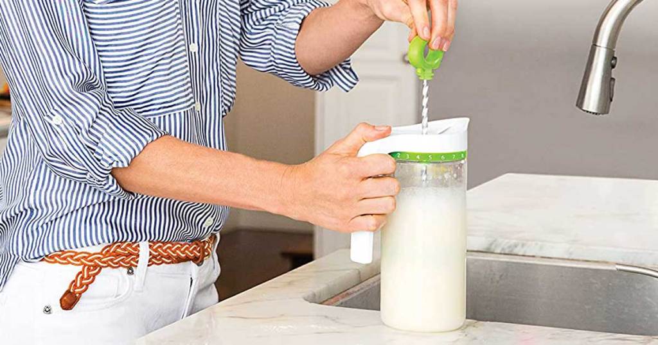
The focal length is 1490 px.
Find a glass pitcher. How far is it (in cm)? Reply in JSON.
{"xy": [424, 229], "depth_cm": 157.5}
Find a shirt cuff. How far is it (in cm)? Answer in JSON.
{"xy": [119, 148], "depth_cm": 163.5}
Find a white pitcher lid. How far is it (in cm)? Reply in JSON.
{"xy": [427, 143], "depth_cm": 154.8}
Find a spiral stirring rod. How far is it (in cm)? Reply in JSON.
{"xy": [425, 122], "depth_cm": 156.6}
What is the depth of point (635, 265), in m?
1.93
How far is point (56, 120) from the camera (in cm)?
164.7
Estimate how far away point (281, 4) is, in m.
2.02
